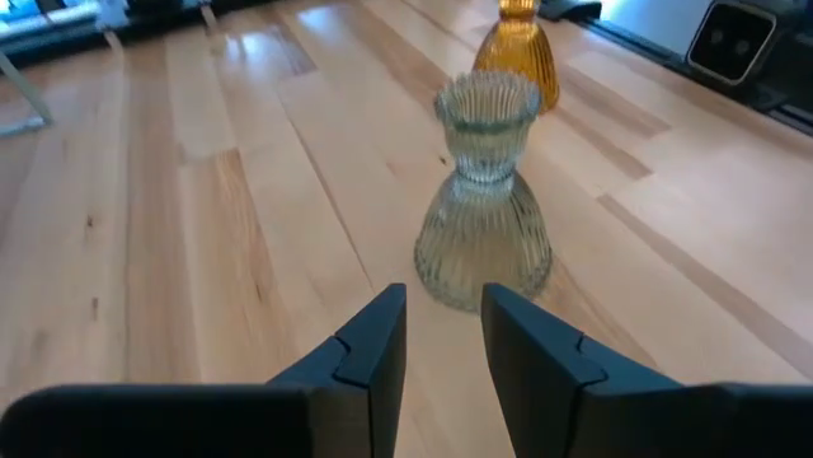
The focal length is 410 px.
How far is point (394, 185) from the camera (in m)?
0.265
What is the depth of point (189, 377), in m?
0.190
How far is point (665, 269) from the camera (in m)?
0.201
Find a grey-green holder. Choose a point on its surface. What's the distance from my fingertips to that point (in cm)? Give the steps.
Where the fingertips would meet: pixel (447, 305), depth ≈ 11.0 cm
Grey-green holder: pixel (483, 210), depth ≈ 18.0 cm
Ahead = object depth − fingertip depth = 18.0 − 11.0 = 7.0 cm
Right of the fingertips ≈ 2.2 cm
Down from the fingertips ≈ -2.9 cm
Distance = √(ahead² + right² + down²) = √(7.0² + 2.2² + (-2.9)²) = 7.9 cm
